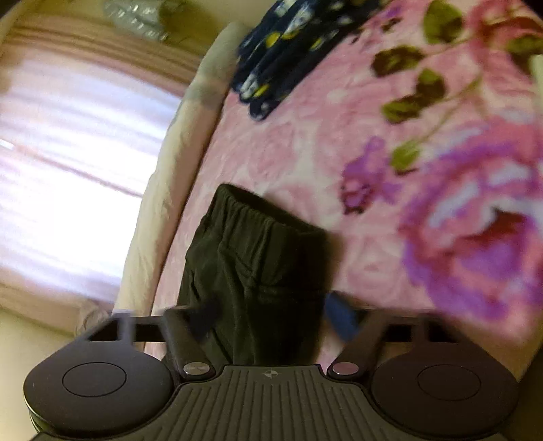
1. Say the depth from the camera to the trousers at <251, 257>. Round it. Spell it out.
sixteen centimetres
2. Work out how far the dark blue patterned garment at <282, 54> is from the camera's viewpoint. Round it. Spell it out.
twenty-seven centimetres
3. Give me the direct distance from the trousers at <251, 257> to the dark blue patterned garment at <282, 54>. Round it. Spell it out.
twenty-eight centimetres
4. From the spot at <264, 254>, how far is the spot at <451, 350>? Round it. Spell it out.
twelve centimetres
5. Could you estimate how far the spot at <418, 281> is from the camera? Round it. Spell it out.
twelve centimetres
